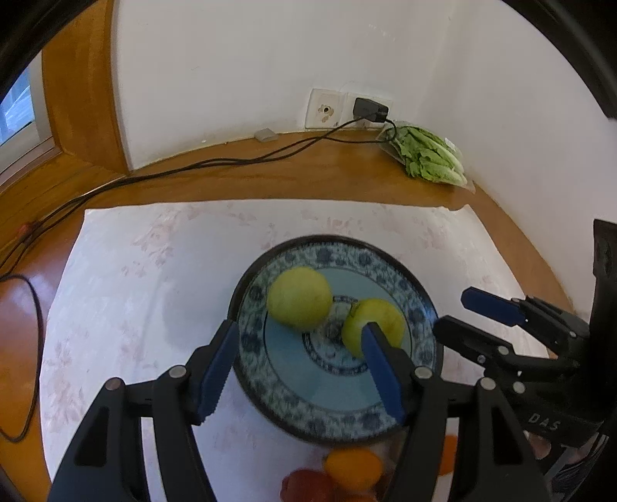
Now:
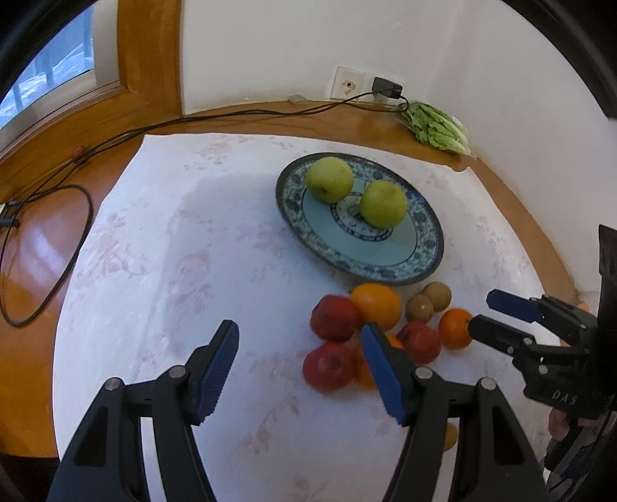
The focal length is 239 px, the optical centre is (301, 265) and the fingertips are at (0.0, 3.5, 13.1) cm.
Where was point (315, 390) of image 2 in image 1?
out of view
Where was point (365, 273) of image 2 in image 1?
[343, 429]
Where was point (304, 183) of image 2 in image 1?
[266, 302]
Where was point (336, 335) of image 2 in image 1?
out of view
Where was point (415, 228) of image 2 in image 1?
[410, 335]
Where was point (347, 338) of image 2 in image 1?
out of view
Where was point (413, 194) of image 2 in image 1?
[409, 282]
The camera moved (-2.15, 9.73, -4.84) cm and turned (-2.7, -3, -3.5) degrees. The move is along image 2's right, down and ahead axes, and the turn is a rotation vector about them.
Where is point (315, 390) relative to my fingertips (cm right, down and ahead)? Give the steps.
In image 1: out of view, so can't triangulate
Depth by eye ~ 13.6 cm
Right of the camera ~ 0.9 cm
Down from the camera ~ 8.0 cm
Offset = (right, down, depth) - fingertips = (0.9, 8.0, 13.6) - (0.0, 3.5, 13.1) = (0.9, 4.5, 0.5) cm
Between the fingers? no
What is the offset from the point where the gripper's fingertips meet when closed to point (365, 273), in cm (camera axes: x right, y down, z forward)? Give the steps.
In image 1: (343, 429)
Lens distortion: too large to triangulate
Depth by eye ~ 17.8 cm
Right of the camera = (x - centre x) * depth / focal length = (365 - 301) * 17.8 / 239 = 4.8 cm
Down from the camera = (y - centre y) * depth / focal length = (273 - 265) * 17.8 / 239 = 0.6 cm
Offset = (right, down, depth) - fingertips = (4.8, 0.6, 17.8) - (0.0, 3.5, 13.1) = (4.8, -2.9, 4.7) cm
Between the fingers? no
